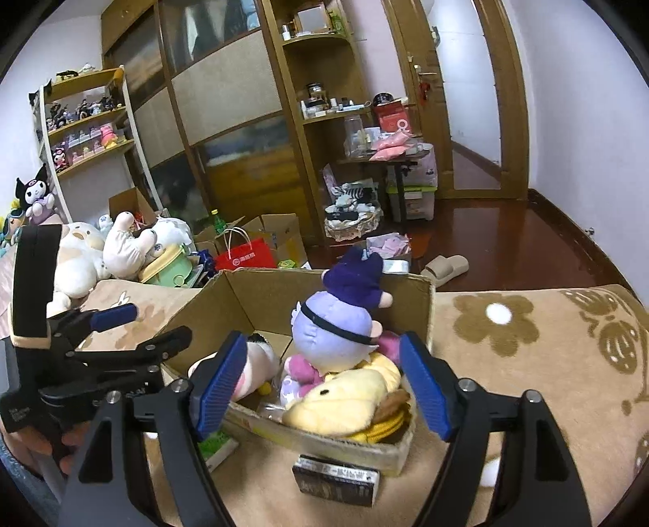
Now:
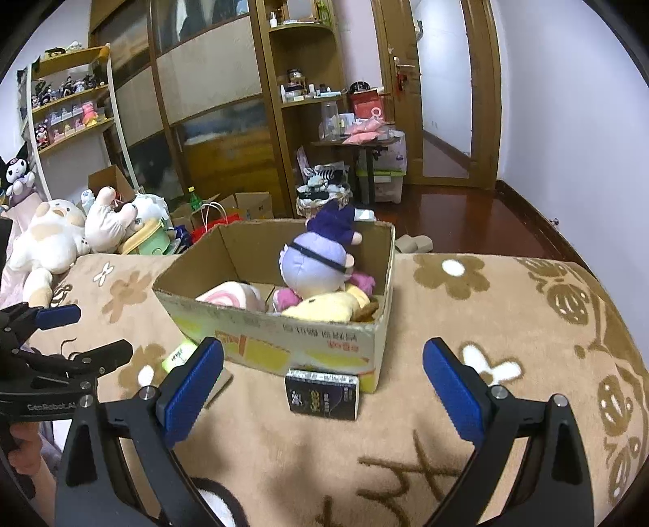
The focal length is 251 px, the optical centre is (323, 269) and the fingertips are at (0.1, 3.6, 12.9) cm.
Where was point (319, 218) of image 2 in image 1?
[337, 277]
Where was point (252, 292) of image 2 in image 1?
[263, 353]
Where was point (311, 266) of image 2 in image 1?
[326, 339]
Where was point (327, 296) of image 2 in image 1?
[345, 383]
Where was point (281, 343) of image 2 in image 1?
[289, 437]
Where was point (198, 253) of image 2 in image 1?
[204, 304]
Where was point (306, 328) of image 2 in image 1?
[315, 440]
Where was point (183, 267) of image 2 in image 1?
[188, 316]
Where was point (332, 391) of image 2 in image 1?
[345, 487]
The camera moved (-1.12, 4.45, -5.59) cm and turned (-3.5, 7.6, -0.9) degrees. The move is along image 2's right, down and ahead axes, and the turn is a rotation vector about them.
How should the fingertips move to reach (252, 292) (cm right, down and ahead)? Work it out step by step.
Same point in image 1: (263, 353)
Lens distortion: too large to triangulate
Depth by eye ≈ 29.5 cm
Right of the camera ≈ -8.6 cm
Down from the camera ≈ 2.9 cm
From the fingertips = (right, down, depth) - fingertips = (-8.6, 2.9, 29.5) - (0.1, 3.6, 12.9) = (-8.7, -0.7, 16.6) cm
Would closing now pinch that exact spot? no
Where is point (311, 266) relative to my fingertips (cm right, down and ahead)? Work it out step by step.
Same point in image 1: (326, 339)
Lens distortion: small
With the camera's turn undone = (326, 339) rotated by (3.5, -7.6, 0.9) degrees = (292, 323)
Parallax in y = 323 - 266 = 57 px
Pixels from centre = 323 - 269 = 54 px
Depth = (focal length × move down - pixels from centre × move ahead) / parallax = (251 × 4.45 - 54 × (-5.59)) / 57 = (1116.95 - (-301.86)) / 57 = 1418.81 / 57 = 24.9 cm
Right of the camera = (x - centre x) × depth / focal length = (311 - 323) × 24.9 / 251 = -1.2 cm
Down from the camera = (y - centre y) × depth / focal length = (266 - 269) × 24.9 / 251 = -0.3 cm
From the fingertips = (right, down, depth) - fingertips = (-1.2, -0.3, 24.9) - (0.1, 3.6, 12.9) = (-1.3, -3.9, 12.0) cm
Would closing now pinch that exact spot? no
